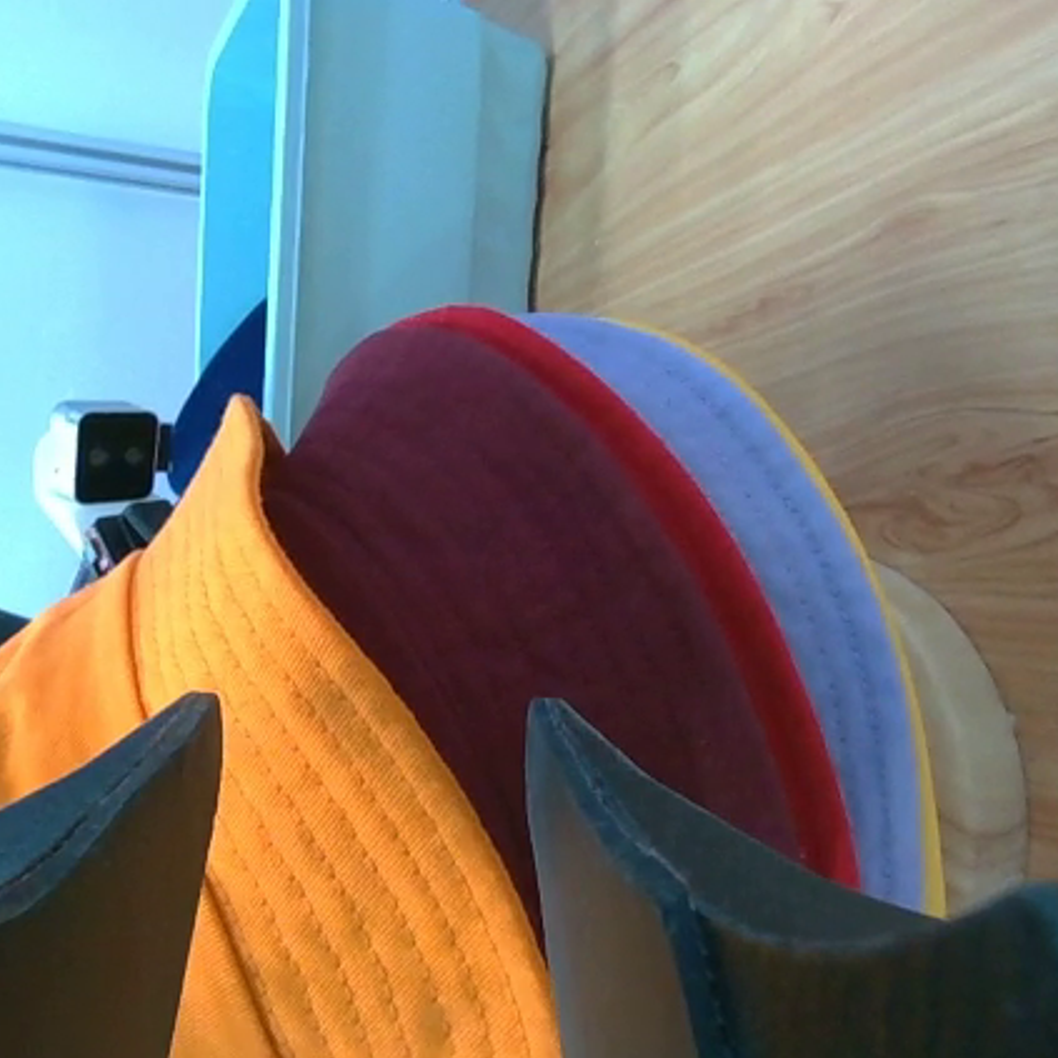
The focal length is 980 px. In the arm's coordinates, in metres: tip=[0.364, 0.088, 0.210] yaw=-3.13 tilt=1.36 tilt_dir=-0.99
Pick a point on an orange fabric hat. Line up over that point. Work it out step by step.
Orange fabric hat: at (366, 1046)
Spot straight below the gripper: (728, 714)
Gap right in the picture ≈ -0.019 m
Gap up in the picture ≈ -0.056 m
Picture right, in the arm's axes = (cos(yaw), sin(yaw)) = (cos(-3.13), sin(-3.13)) = (-1.000, -0.012)
Picture up, in the arm's axes = (-sin(yaw), cos(yaw)) = (0.012, -1.000)
Move = gap right × picture right + gap up × picture up = -0.019 × (-1.000, -0.012) + (-0.056) × (0.012, -1.000) = (0.018, 0.056) m
New position = tip + move = (0.364, 0.088) + (0.018, 0.056) = (0.382, 0.144) m
Distance to move = √(0.018² + 0.056²) = 0.059 m
Lined up before moving (within 0.02 m)? 0.059 ≥ 0.02, so no
